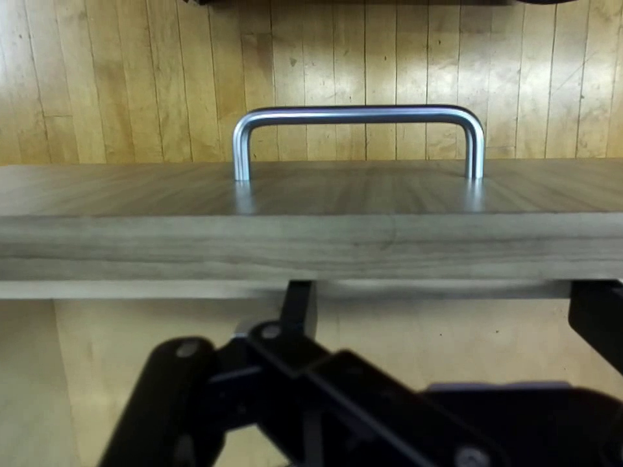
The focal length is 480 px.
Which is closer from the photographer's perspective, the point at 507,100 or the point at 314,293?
the point at 314,293

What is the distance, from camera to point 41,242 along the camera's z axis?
0.512 feet

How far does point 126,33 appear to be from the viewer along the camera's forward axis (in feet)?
3.109

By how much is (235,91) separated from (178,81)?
0.115 metres

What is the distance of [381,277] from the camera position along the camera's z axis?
144 millimetres

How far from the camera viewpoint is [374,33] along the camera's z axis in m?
0.866

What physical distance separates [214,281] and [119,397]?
21.7 cm

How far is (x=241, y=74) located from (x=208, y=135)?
0.454 ft

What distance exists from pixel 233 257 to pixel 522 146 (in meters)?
0.869

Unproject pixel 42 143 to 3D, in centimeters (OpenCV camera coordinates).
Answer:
(-54.9, -18.6, 103.3)

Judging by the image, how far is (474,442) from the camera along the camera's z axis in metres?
0.071

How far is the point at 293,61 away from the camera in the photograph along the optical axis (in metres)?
0.905

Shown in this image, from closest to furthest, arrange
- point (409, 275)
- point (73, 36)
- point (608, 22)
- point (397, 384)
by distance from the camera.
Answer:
point (397, 384), point (409, 275), point (608, 22), point (73, 36)

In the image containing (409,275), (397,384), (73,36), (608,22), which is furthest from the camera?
(73,36)

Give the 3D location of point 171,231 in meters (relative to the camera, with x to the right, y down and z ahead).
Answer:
(-0.043, -0.001, 0.150)

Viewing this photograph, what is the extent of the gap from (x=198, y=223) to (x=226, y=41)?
86.0 centimetres

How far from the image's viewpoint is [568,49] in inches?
32.42

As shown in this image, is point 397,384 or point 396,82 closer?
point 397,384

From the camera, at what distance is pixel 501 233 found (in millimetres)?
138

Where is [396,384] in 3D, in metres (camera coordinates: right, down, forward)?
(0.016, 0.029, 0.089)

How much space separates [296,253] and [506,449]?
0.083 m

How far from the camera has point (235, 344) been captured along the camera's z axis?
122 millimetres

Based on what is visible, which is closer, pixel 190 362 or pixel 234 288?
pixel 190 362
